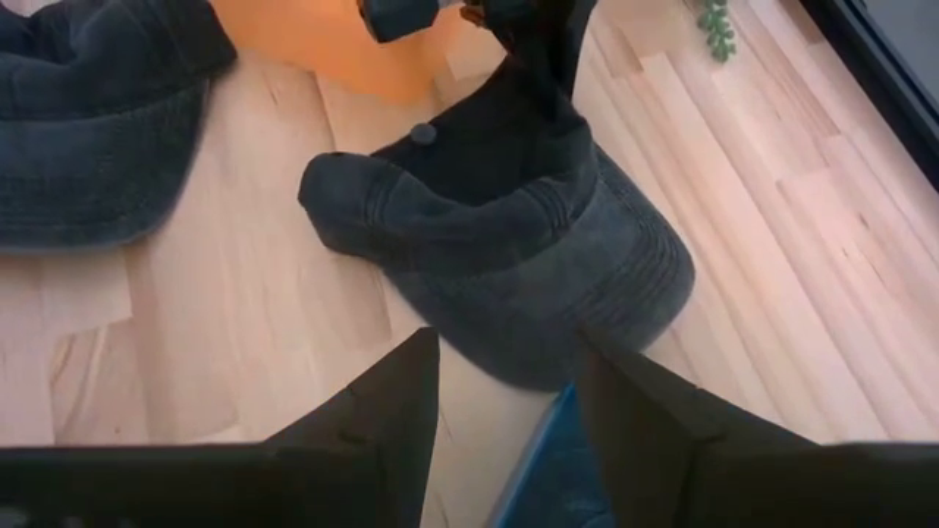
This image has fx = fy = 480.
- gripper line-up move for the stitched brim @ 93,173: 22.5 cm to the left and 1.0 cm up
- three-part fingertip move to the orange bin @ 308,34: 11.1 cm to the left, 8.8 cm up and 23.7 cm forward
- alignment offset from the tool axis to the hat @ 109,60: 21.8 cm to the left and 7.1 cm up
